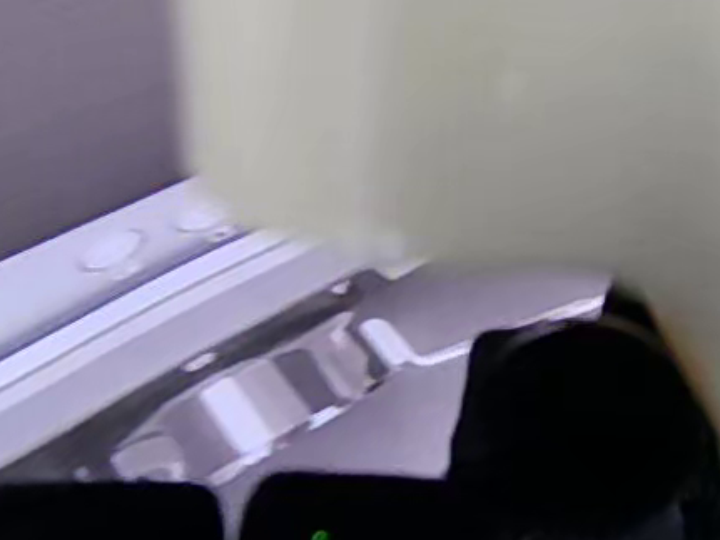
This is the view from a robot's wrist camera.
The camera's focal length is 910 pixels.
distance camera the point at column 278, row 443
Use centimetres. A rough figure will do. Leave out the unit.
37
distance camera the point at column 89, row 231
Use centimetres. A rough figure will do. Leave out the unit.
45
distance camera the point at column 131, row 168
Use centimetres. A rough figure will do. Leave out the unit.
44
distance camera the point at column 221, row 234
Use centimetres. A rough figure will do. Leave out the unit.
44
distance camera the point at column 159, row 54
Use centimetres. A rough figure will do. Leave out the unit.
39
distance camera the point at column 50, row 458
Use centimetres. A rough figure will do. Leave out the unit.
38
